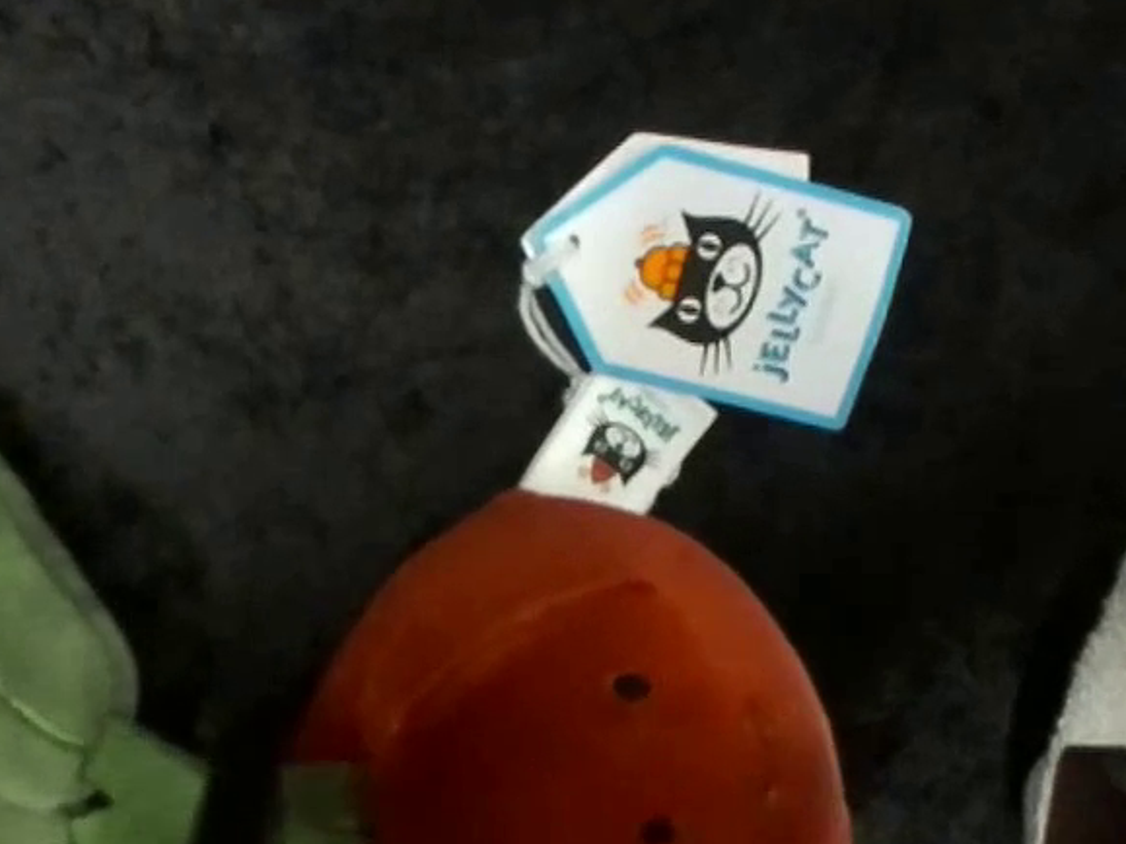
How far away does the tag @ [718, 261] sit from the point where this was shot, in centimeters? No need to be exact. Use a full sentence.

In this image, the depth of the tag @ [718, 261] is roughly 20 cm.

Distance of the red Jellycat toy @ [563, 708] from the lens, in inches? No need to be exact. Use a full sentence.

Measured from the camera, the red Jellycat toy @ [563, 708] is 6 in away.

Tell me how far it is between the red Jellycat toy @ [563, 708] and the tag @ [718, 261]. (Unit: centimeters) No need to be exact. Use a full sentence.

The vector from the red Jellycat toy @ [563, 708] to the tag @ [718, 261] has a length of 8 cm.

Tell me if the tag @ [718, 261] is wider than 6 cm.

No.

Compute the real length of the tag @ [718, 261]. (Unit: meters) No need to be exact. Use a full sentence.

The object referred to as the tag @ [718, 261] is roughly 0.05 m long.

